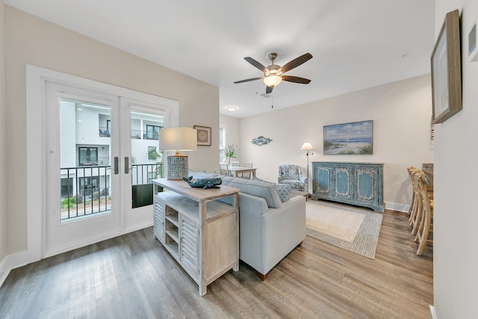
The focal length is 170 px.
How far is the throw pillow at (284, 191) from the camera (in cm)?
187.7
